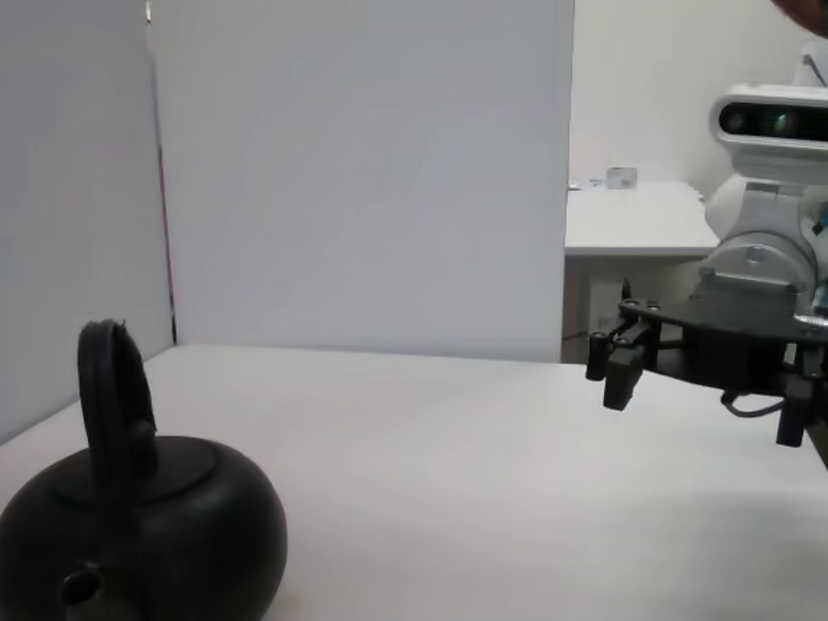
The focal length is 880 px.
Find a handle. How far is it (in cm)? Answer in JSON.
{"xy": [113, 384], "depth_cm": 36.5}
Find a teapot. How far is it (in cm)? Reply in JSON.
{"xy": [142, 545], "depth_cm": 35.9}
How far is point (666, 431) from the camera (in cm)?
68.3
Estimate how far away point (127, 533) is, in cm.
36.0
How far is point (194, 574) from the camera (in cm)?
36.5
